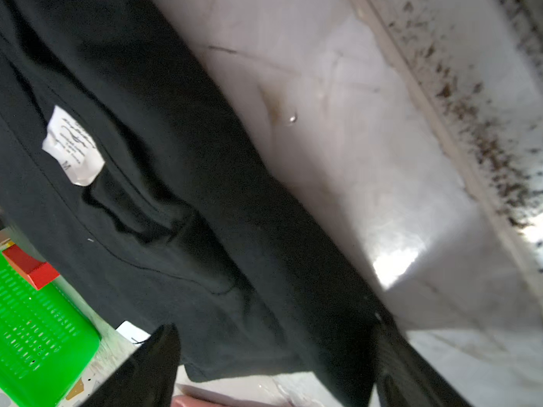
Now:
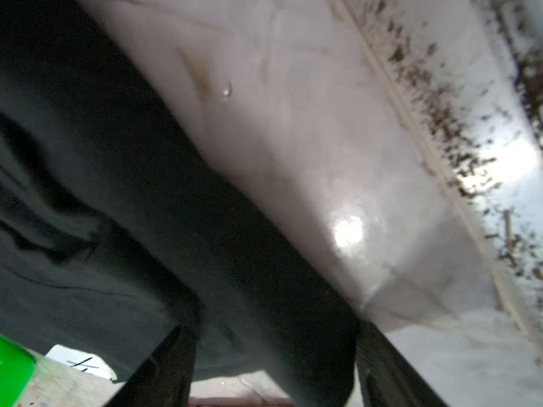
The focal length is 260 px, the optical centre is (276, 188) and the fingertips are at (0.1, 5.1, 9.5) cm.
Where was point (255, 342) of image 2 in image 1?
[296, 337]
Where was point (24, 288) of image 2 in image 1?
[113, 266]
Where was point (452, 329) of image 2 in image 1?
[498, 361]
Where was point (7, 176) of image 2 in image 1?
[120, 172]
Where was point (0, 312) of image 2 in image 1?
[91, 285]
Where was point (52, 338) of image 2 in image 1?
[125, 314]
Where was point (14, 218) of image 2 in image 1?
[118, 205]
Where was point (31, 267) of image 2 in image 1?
[122, 247]
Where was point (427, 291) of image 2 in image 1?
[470, 315]
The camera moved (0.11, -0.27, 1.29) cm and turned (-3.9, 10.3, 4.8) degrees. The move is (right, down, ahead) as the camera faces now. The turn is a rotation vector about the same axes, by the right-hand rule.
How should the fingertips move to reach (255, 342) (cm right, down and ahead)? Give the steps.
Same point in image 1: (296, 337)
Lens distortion: small
With the camera's turn undone = (296, 337) rotated by (3.9, -10.3, -4.8) degrees = (261, 314)
Parallax in y = 314 − 342 = -28 px
Pixels from centre = 314 − 188 = 126 px
Depth = (focal length × move down − pixels from centre × move ahead) ÷ parallax = (260 × (-0.27) − 126 × 1.29) ÷ (-28) = (-70.2 − 162.54) ÷ (-28) = -232.74 ÷ (-28) = 8.3 cm
Right of the camera ≈ -0.7 cm
Down from the camera ≈ 4.6 cm
From the fingertips = (right, down, depth) − fingertips = (-0.7, 4.6, 8.3) − (0.1, 5.1, 9.5) = (-0.8, -0.5, -1.2) cm
Between the fingers? yes
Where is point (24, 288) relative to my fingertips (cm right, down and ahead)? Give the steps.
Same point in image 1: (113, 266)
Lens distortion: small
With the camera's turn undone = (113, 266) rotated by (3.9, -10.3, -4.8) degrees = (51, 274)
Parallax in x = 51 − 24 = 27 px
Pixels from centre = 51 − 276 = -225 px
Depth = (focal length × move right − pixels from centre × move ahead) ÷ parallax = (260 × 0.11 − (-225) × 1.29) ÷ 27 = (28.6 − (-290.25)) ÷ 27 = 318.85 ÷ 27 = 11.8 cm
Right of the camera ≈ -11.4 cm
Down from the camera ≈ 4.2 cm
From the fingertips = (right, down, depth) − fingertips = (-11.4, 4.2, 11.8) − (0.1, 5.1, 9.5) = (-11.5, -0.9, 2.3) cm
Between the fingers? no
